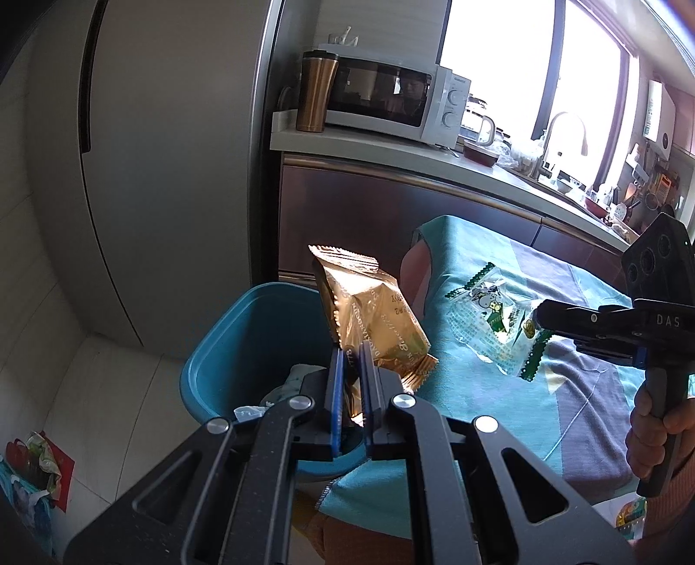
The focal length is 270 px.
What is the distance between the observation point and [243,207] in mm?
502

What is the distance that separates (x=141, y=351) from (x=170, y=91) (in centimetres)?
96.9

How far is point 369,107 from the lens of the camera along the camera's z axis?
626 mm

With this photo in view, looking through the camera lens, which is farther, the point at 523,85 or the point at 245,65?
the point at 523,85

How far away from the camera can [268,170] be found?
1.858 ft

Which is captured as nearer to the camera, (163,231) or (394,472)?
(394,472)

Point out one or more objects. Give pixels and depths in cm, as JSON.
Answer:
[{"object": "blue trash bin", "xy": [243, 348], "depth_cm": 30.8}, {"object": "kitchen counter", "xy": [391, 151], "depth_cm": 53.0}, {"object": "refrigerator", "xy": [165, 173], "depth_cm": 43.2}]

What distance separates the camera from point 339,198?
23.55 inches

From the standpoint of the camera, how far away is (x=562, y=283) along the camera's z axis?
14.80 inches

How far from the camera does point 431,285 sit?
0.330 meters

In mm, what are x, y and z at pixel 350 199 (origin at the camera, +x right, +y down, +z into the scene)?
(1, -189, 598)

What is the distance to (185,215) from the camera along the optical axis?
19.59 inches

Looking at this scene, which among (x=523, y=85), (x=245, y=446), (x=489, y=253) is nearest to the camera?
(x=245, y=446)

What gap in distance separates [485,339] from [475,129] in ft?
3.189

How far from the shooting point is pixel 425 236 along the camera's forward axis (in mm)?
498

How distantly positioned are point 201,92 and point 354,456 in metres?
0.585

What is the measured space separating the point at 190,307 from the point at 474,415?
73.7 cm

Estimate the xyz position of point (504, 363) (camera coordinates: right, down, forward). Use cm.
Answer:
(14.6, 7.8, 21.4)
